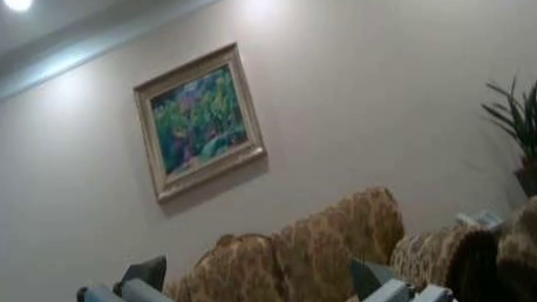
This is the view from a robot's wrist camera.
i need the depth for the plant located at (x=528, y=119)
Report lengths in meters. 2.389 meters
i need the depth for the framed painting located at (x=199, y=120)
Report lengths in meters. 2.784 meters
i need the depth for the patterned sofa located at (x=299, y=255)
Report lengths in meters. 2.257 meters
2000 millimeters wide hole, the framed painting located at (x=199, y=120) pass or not yep
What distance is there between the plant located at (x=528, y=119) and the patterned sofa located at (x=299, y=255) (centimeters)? 160.3 centimeters
